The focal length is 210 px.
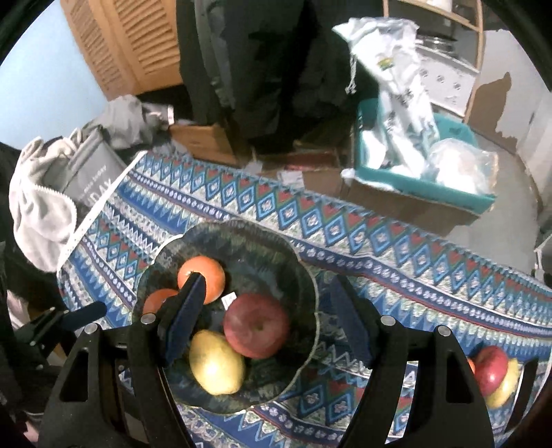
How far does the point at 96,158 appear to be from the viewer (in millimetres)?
442

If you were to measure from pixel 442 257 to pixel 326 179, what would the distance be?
433mm

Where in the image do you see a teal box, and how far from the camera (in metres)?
[413, 182], 0.322 metres

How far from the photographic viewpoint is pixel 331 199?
11.81 inches

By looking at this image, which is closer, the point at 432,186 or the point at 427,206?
the point at 432,186

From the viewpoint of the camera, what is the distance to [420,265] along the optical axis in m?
0.22

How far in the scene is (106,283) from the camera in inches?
12.14

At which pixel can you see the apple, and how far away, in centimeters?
(257, 326), 19.1 centimeters

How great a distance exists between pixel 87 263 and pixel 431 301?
608 mm

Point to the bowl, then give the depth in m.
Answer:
(269, 248), 0.273 m

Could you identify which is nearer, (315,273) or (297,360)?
(297,360)

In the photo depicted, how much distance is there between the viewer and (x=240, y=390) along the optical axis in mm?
197

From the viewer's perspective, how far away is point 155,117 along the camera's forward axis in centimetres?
69.3

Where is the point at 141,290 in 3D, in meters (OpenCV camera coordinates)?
(-0.175, 0.095, 0.251)

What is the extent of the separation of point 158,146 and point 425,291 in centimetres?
96.5

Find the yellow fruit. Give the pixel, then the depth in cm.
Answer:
(216, 365), 17.5 cm

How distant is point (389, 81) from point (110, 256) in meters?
0.62

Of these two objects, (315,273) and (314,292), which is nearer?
(314,292)

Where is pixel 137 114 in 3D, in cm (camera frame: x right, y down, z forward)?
(-48.7, -40.8, 61.6)

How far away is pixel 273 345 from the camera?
0.19 meters

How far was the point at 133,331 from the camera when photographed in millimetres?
61
